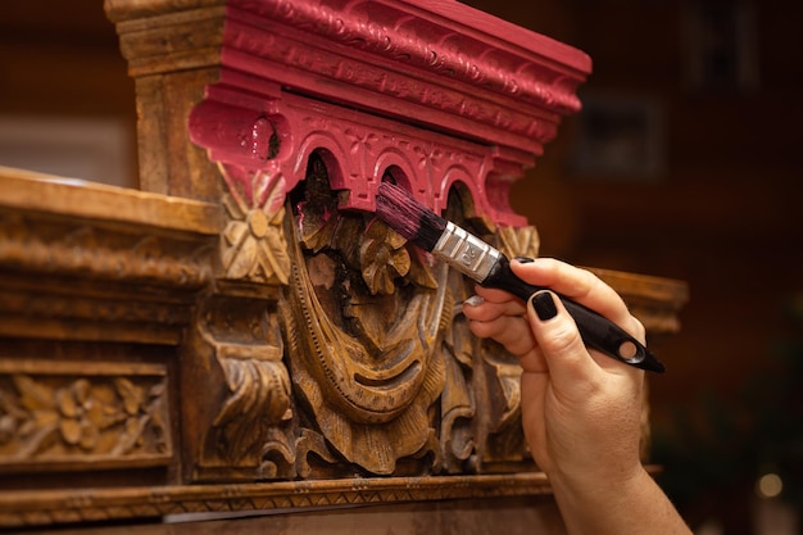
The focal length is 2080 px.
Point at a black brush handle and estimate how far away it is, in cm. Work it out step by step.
Location: (584, 320)
Edges: (491, 268), (665, 370)
Size in the image = sqrt((665 - 491)^2 + (370 - 268)^2) = 202 px
Real size ≈ 12.2 cm
Depth = focal length * real size / size in the image = 2080 * 12.2 / 202 = 125.6 cm
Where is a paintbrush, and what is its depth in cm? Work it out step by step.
Location: (499, 272)
Edges: (376, 198), (663, 370)
Size in the image = sqrt((663 - 376)^2 + (370 - 198)^2) = 335 px
Real size ≈ 19.7 cm
Depth = focal length * real size / size in the image = 2080 * 19.7 / 335 = 122.3 cm
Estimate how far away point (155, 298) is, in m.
1.061
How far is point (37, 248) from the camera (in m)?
0.993
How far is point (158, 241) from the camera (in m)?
1.052
